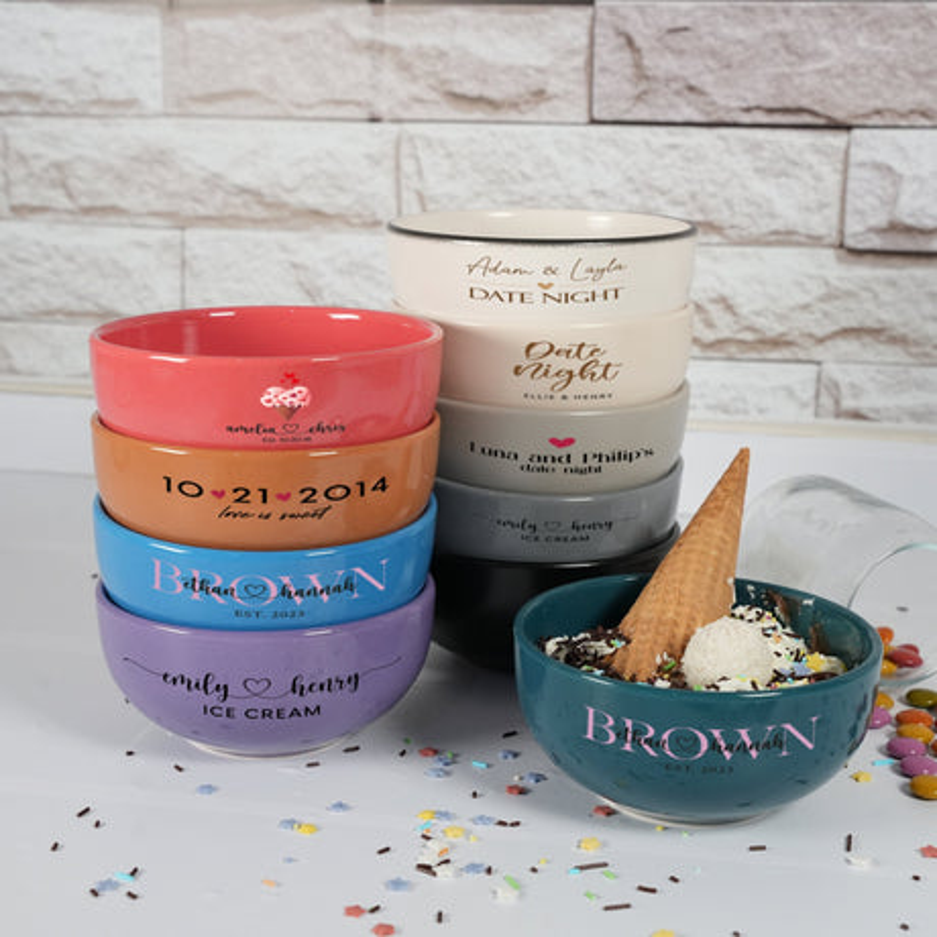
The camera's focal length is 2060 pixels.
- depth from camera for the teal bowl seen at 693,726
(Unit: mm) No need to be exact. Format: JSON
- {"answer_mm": 797}
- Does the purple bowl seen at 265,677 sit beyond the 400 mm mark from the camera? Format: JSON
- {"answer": true}
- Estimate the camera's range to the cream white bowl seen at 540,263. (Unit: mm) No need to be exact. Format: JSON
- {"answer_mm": 902}
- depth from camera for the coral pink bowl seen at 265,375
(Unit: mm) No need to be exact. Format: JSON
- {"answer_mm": 811}
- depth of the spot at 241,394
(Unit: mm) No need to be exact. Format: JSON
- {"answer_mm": 815}
